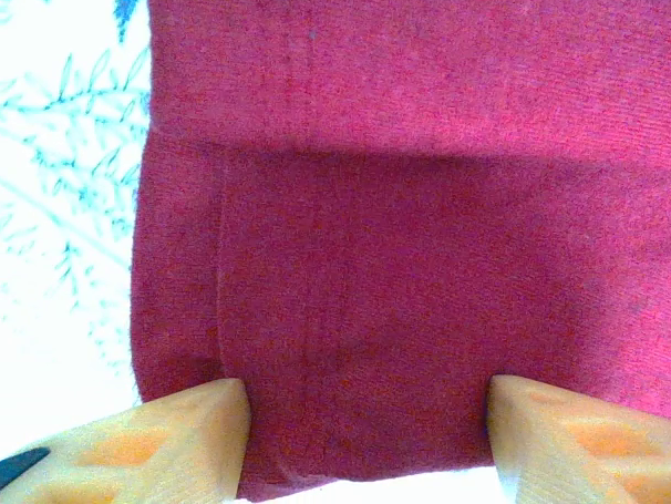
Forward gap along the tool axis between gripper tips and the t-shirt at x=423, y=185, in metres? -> 0.017 metres
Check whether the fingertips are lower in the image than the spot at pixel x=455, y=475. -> no
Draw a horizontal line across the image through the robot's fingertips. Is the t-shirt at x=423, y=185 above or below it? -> above
